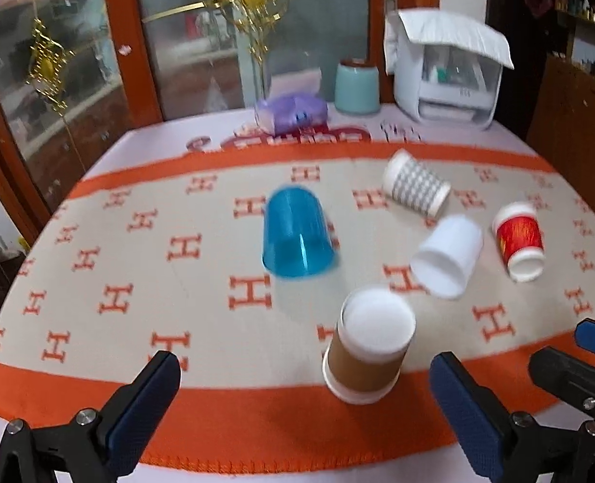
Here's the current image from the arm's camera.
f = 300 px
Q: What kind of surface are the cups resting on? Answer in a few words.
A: A table with a patterned tablecloth
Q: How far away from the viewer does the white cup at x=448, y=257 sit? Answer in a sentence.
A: The white cup at x=448, y=257 appears at a camera distance of 264 millimeters.
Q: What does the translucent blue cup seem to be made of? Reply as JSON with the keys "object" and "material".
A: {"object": "translucent blue cup", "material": "plastic"}
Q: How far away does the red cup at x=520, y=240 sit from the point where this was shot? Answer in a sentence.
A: The distance from the camera to the red cup at x=520, y=240 comes out to 285 millimeters.
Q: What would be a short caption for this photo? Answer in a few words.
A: Robot gripper facing assorted cups
